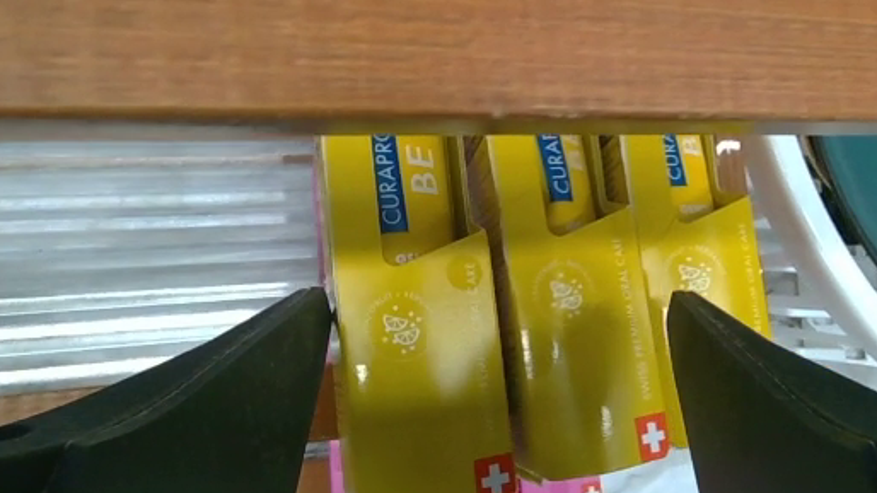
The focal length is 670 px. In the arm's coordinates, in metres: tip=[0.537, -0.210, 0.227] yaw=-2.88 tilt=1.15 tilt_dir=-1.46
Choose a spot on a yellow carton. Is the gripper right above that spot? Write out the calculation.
Yellow carton: at (422, 389)
Spot straight below the gripper: (493, 309)
Gap right in the image ≈ -0.015 m
Gap up in the image ≈ -0.018 m
Image right, in the arm's axes = (cos(yaw), sin(yaw)) = (cos(-2.88), sin(-2.88)) = (-0.966, -0.259)
Image up, in the arm's axes = (-sin(yaw), cos(yaw)) = (0.259, -0.966)
Move = gap right × image right + gap up × image up = -0.015 × (-0.966, -0.259) + (-0.018) × (0.259, -0.966) = (0.010, 0.021) m
New position = tip + move = (0.537, -0.210) + (0.010, 0.021) = (0.547, -0.189) m
Distance to move = √(0.010² + 0.021²) = 0.023 m
Lined up (within 0.02 m)? 0.023 ≥ 0.02, so no
